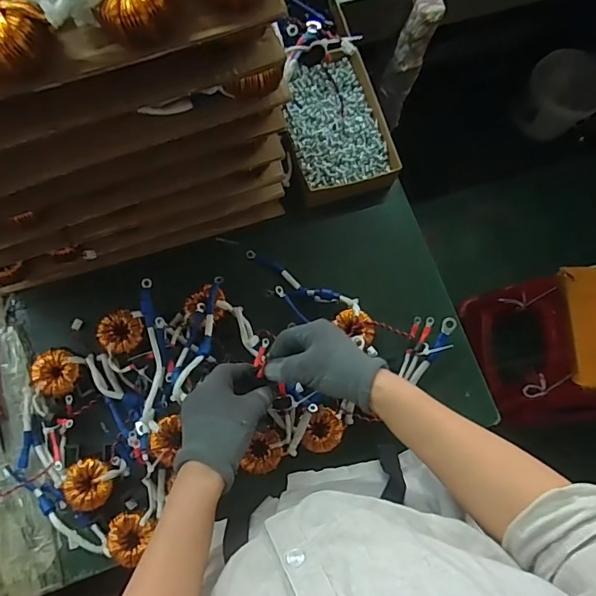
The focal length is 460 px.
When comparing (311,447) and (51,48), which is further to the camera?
(311,447)

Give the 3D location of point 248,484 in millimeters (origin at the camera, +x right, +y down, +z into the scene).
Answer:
(-59, 223, 538)

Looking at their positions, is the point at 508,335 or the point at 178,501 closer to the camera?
the point at 178,501

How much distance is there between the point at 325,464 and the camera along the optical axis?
0.555 meters

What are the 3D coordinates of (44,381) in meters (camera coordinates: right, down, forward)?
(-0.312, 0.102, 0.549)

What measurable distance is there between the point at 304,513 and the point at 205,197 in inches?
14.92

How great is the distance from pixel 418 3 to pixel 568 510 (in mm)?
782

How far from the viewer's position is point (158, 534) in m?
0.376

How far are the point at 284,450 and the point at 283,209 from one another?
0.329m

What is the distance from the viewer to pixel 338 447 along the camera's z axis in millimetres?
559

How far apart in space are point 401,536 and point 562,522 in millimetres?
133

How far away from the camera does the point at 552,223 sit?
1706 millimetres

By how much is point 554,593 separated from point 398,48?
868mm

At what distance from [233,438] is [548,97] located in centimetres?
150.9

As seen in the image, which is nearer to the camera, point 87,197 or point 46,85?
point 46,85

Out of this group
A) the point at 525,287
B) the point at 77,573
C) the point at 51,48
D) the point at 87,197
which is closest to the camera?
the point at 51,48

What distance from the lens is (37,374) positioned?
0.553 m

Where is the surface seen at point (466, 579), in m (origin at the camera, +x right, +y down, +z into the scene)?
(0.101, 0.170, 0.274)

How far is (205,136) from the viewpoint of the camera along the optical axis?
1.565ft

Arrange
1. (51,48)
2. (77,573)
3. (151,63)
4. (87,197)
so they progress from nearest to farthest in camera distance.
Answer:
(51,48) → (151,63) → (87,197) → (77,573)

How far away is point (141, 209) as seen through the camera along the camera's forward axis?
538 mm

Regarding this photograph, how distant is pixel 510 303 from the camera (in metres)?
1.136

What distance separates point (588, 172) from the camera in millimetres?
1547
